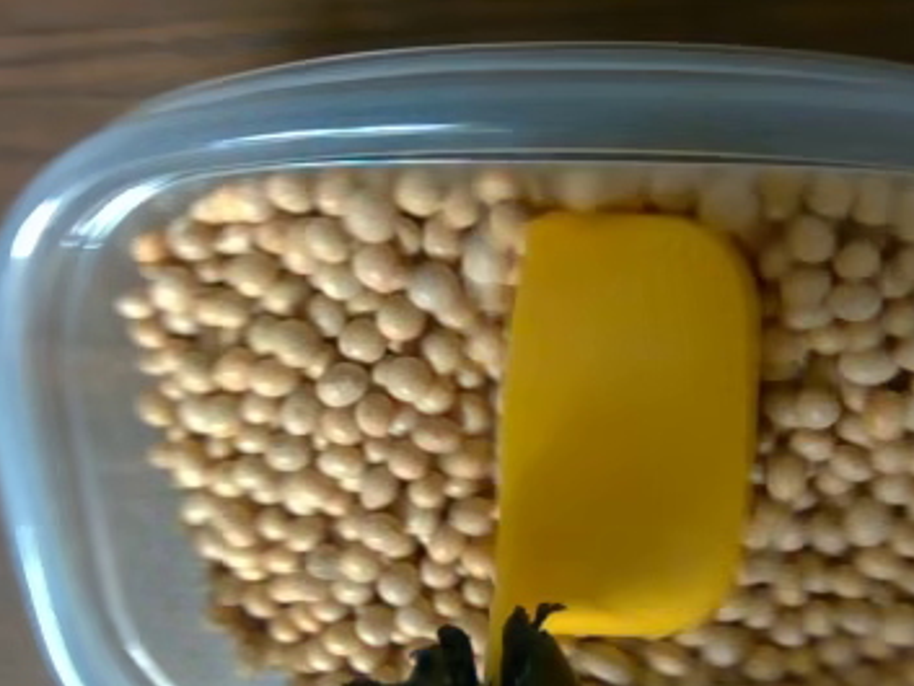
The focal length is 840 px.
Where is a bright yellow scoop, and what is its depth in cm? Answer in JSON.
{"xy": [635, 319], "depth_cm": 11.0}
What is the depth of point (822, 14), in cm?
14.6
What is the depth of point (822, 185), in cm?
10.7
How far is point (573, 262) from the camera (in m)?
0.111
